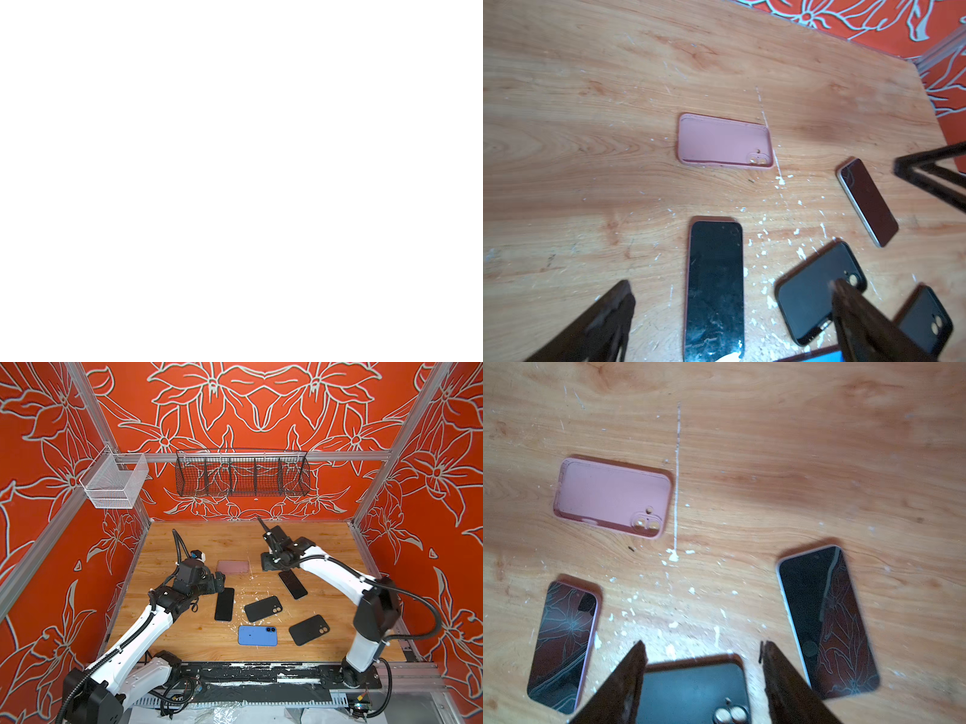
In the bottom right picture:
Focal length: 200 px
(1) Quick one: depth of the empty pink phone case seen at (612, 496) in meters?
Solution: 0.258
(2) End effector frame, image vertical: up or down toward the empty pink phone case seen at (612, 496)?
Solution: up
(3) left/right distance from the fingertips to the empty pink phone case seen at (612, 496)
I need it in meters.
Solution: left 0.114
